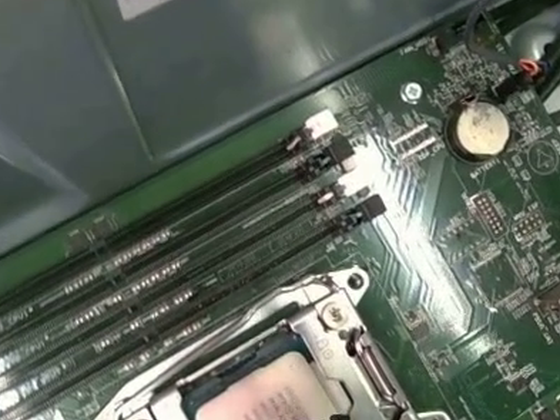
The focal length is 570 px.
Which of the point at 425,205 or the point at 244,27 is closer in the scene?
the point at 244,27

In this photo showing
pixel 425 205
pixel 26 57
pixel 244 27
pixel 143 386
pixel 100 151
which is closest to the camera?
pixel 26 57

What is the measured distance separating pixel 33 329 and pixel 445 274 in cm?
13.5

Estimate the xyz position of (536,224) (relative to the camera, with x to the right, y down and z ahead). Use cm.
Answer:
(9.3, 0.5, 20.1)

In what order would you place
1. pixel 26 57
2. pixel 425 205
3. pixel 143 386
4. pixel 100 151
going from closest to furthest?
pixel 26 57
pixel 100 151
pixel 143 386
pixel 425 205

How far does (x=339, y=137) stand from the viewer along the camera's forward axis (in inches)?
7.03

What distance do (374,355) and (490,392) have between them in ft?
0.152

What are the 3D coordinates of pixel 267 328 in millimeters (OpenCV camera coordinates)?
(-4, 38, 180)

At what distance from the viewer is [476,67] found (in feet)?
0.675

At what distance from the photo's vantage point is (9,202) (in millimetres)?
144

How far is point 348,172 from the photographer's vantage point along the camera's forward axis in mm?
180

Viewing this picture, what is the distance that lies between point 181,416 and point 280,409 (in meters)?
0.030

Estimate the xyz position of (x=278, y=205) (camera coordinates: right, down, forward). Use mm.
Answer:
(0, -1, 186)

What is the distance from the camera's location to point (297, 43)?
0.143 metres

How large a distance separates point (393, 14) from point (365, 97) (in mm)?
36

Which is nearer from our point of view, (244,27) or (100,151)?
(244,27)

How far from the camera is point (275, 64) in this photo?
0.151 m

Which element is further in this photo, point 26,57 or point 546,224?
point 546,224

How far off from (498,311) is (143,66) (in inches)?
5.87

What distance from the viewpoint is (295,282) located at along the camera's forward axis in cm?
18.3

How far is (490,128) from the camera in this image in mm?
197

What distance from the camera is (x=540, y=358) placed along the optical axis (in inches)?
7.68

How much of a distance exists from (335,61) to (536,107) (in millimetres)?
80
